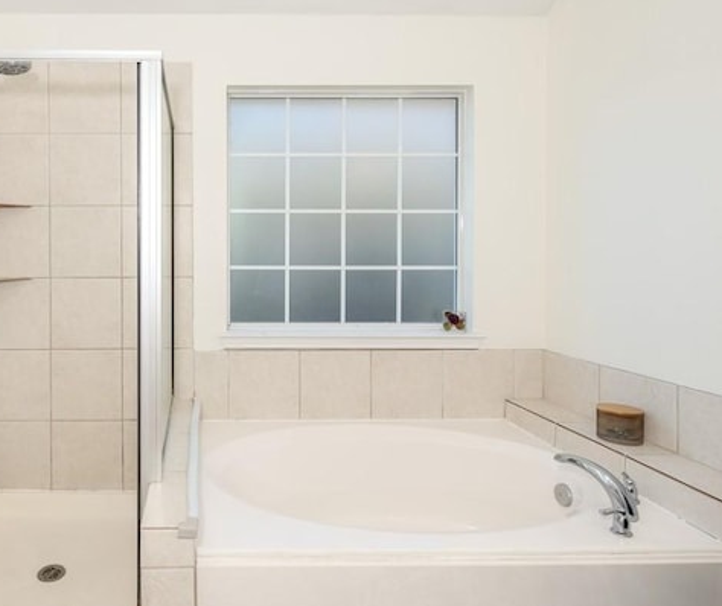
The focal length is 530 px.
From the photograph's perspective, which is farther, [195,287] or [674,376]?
[195,287]

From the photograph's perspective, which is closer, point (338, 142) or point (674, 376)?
point (674, 376)

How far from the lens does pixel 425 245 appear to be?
2.50 metres

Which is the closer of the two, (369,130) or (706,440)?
(706,440)

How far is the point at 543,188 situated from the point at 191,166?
157 cm

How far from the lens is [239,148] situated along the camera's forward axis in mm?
2396

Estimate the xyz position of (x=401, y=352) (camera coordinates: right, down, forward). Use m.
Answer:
(0.18, 0.22, 2.38)

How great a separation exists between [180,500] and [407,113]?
6.20 ft

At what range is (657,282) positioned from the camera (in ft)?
5.76

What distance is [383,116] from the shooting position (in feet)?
8.02

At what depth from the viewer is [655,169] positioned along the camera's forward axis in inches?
68.6

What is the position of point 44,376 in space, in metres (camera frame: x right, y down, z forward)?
(-1.28, 0.30, 2.11)

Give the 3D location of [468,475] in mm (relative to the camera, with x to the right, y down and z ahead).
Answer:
(423, 680, 2138)

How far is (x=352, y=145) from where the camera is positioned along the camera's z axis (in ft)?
8.01

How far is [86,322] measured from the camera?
82.9 inches

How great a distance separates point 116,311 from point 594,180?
76.2 inches

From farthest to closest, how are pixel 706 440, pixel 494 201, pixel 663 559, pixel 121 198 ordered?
1. pixel 494 201
2. pixel 121 198
3. pixel 706 440
4. pixel 663 559

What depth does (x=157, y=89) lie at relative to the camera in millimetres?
1476

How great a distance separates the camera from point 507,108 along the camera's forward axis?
2.35m

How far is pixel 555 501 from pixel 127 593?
1445 mm

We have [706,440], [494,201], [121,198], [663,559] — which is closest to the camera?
[663,559]

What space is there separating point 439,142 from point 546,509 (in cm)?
161

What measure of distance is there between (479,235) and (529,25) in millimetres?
960
